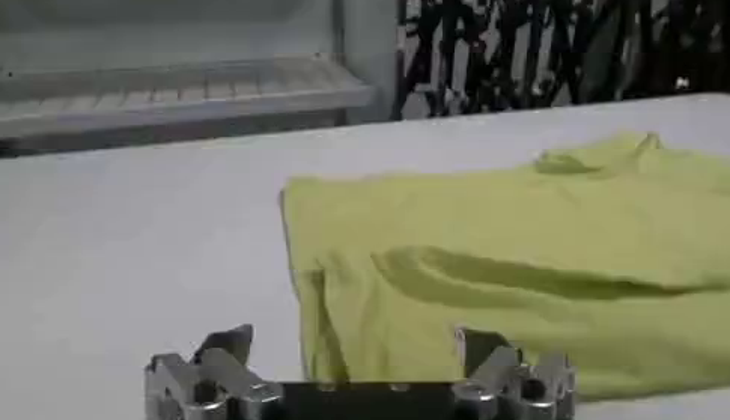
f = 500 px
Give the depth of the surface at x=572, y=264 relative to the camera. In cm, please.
35.8 centimetres
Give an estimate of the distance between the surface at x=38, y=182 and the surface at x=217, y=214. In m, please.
0.218 metres
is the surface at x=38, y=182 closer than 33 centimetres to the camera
no
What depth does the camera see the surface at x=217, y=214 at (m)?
0.424 metres
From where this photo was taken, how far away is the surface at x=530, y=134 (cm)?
62.6 centimetres
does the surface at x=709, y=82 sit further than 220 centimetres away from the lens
no
